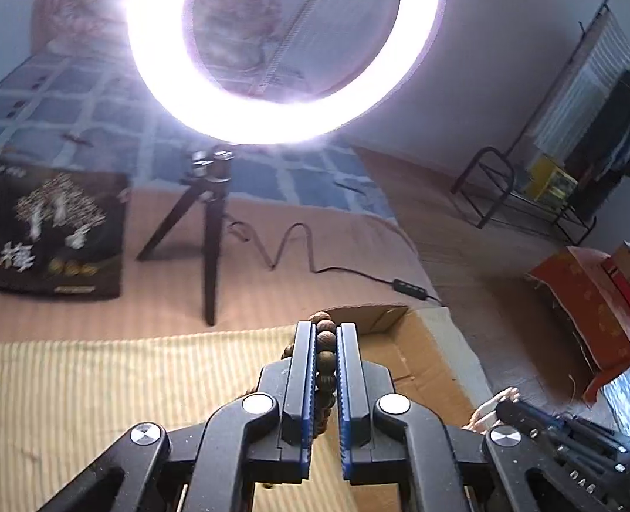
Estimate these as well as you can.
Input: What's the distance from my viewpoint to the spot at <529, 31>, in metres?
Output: 1.498 m.
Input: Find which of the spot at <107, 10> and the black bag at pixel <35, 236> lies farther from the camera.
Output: The spot at <107, 10>.
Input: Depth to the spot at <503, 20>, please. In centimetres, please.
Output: 143.7 cm.
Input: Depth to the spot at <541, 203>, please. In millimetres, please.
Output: 1987 mm.
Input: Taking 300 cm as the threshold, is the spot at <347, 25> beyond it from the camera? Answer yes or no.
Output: No.
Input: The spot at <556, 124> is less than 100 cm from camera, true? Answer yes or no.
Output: No.
